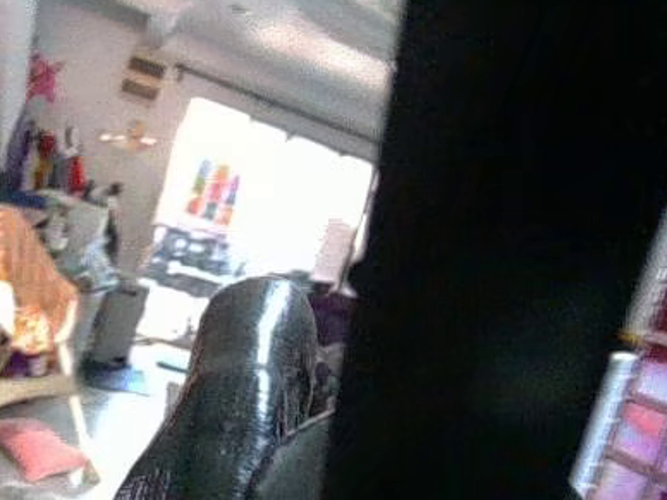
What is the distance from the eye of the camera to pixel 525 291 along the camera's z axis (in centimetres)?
5.5

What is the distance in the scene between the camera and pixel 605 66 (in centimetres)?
5.3

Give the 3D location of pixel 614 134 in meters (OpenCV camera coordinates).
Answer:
(0.021, -0.008, 0.054)

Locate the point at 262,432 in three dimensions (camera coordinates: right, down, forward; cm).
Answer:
(-0.8, 1.9, 7.2)

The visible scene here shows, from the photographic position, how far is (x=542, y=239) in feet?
0.18

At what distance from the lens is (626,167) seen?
0.178ft

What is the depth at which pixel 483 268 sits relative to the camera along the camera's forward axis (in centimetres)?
5.5

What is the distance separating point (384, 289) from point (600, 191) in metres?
0.02

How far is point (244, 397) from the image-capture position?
75 mm

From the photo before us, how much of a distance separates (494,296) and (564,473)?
0.02m

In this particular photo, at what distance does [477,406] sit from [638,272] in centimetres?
1.6

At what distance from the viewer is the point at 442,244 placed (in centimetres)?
5.5

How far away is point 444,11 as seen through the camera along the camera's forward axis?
54mm

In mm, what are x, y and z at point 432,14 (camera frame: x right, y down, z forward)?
(7, -18, 54)

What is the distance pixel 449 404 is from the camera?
2.18 inches
